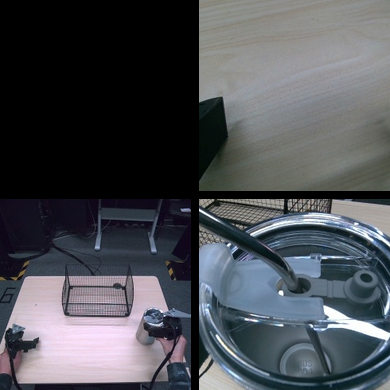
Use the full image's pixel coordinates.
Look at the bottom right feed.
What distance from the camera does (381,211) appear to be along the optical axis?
1.243ft

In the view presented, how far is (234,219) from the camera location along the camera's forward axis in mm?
405

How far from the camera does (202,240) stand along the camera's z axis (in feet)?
1.171

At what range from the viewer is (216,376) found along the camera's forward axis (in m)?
0.201

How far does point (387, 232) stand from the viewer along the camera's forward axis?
334 mm

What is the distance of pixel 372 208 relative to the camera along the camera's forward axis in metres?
0.388
